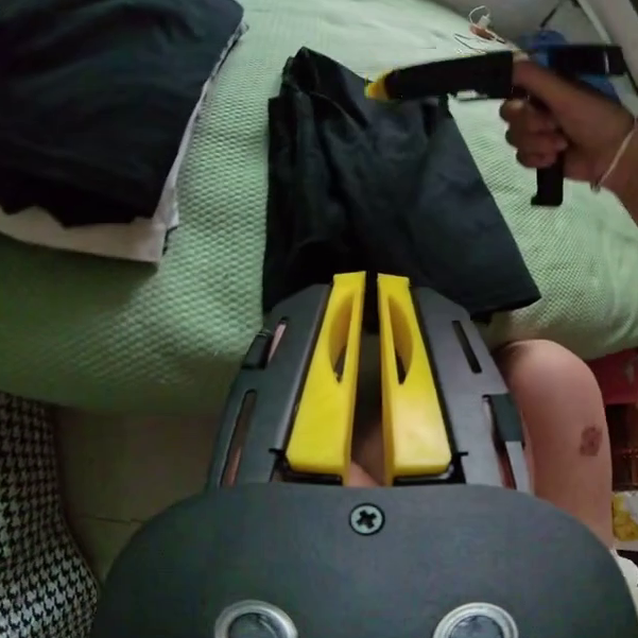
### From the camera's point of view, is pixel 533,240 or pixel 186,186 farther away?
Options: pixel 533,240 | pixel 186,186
pixel 533,240

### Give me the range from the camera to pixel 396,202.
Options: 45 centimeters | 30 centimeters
30 centimeters

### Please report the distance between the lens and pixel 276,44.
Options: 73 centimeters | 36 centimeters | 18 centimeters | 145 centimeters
36 centimeters

